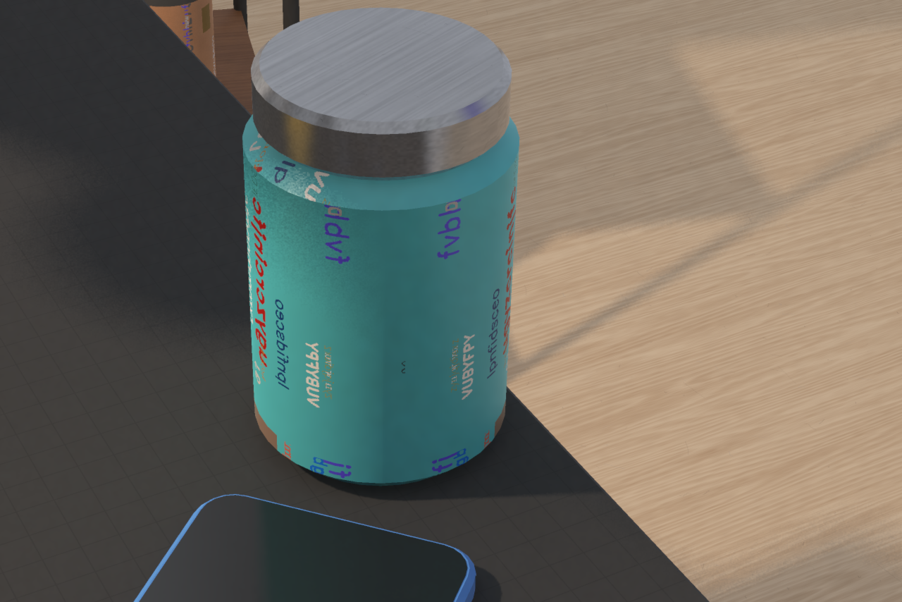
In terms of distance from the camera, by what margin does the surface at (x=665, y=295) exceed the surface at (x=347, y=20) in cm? ~122.8 centimetres
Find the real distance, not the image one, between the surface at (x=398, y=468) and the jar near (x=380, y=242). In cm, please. ~6.7 centimetres
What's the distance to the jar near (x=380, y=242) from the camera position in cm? ~42.0 centimetres
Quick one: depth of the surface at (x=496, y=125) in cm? ~42.4 centimetres
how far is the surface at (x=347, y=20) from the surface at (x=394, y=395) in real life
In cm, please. ~9.1 centimetres
